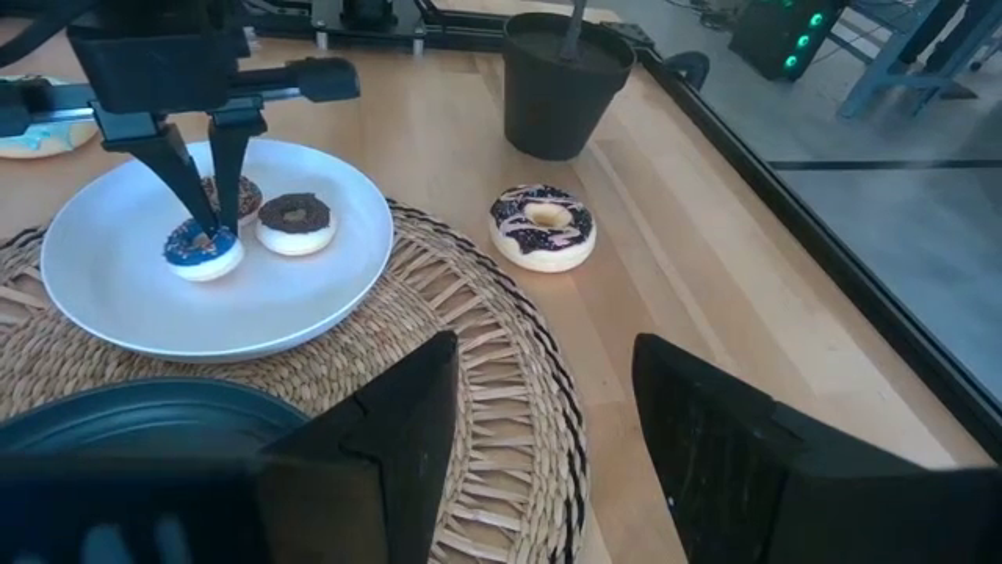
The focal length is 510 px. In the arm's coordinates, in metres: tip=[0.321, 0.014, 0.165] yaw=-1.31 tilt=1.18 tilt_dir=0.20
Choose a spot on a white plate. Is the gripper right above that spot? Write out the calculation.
White plate: at (315, 287)
Spot straight below the gripper: below the picture
Gap right in the picture ≈ -0.108 m
Gap up in the picture ≈ 0.166 m
Picture right, in the arm's axes = (cos(yaw), sin(yaw)) = (cos(-1.31), sin(-1.31)) = (0.258, -0.966)
Picture up, in the arm's axes = (-sin(yaw), cos(yaw)) = (0.966, 0.258)
Move = gap right * picture right + gap up * picture up = -0.108 * (0.258, -0.966) + 0.166 * (0.966, 0.258) = (0.132, 0.147) m
New position = tip + move = (0.321, 0.014) + (0.132, 0.147) = (0.453, 0.161) m
Distance to move = sqrt(0.132^2 + 0.147^2) = 0.198 m
Lined up (within 0.02 m)? 0.198 >= 0.02, so no
